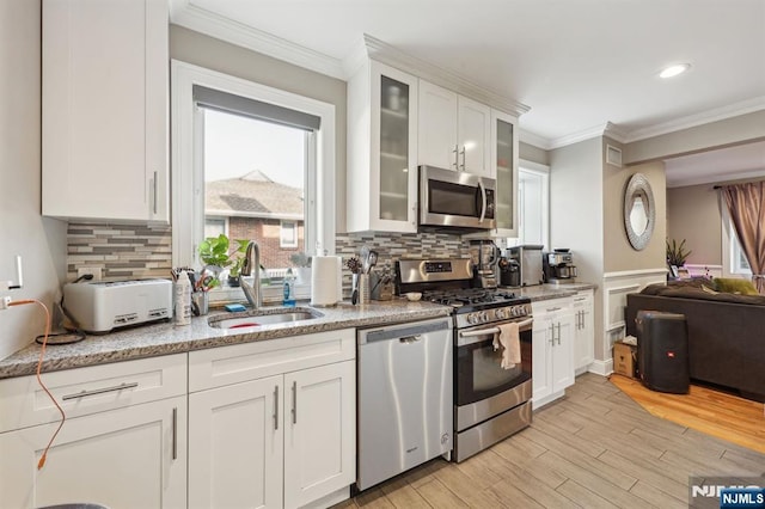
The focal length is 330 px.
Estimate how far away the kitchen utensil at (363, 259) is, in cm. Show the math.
Endpoints: (364, 246), (364, 273)
Physical size ≈ 18.5 cm
Apparent size = 273 − 246 = 27 px
Distance = focal length × physical size ÷ apparent size = 330 × 18.5 ÷ 27 = 226.1 cm
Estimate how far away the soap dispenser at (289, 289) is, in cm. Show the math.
Endpoints: (289, 268), (289, 306)
Physical size ≈ 24.3 cm
Apparent size = 306 − 268 = 38 px
Distance = focal length × physical size ÷ apparent size = 330 × 24.3 ÷ 38 = 211.0 cm
